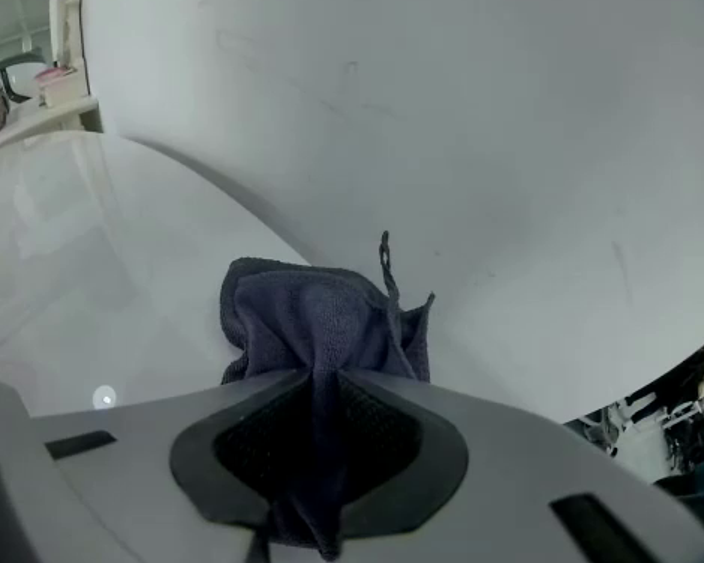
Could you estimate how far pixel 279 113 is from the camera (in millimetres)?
150

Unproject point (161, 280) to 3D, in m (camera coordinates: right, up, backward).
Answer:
(-0.129, -0.002, -0.123)

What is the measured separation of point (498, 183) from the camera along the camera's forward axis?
0.121 meters

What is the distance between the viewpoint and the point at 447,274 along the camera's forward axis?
175 mm

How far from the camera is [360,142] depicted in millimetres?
143

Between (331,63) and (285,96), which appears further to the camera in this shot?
(285,96)

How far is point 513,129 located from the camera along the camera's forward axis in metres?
0.099

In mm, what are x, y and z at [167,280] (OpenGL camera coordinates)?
(-125, -2, -125)

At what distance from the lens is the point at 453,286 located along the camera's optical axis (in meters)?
0.179

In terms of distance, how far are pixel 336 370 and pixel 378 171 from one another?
13.2 centimetres

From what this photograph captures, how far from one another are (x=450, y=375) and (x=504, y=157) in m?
0.203

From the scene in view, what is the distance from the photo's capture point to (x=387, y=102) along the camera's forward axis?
0.119m

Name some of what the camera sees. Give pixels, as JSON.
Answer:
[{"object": "loose thread", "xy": [385, 256]}]

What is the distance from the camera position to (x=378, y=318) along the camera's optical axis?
0.411 feet

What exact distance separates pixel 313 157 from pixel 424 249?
0.114m

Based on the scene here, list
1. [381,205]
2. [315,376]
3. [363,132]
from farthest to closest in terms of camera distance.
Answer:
1. [381,205]
2. [363,132]
3. [315,376]

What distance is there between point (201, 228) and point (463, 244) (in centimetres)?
20.7

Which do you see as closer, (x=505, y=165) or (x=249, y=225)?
(x=505, y=165)
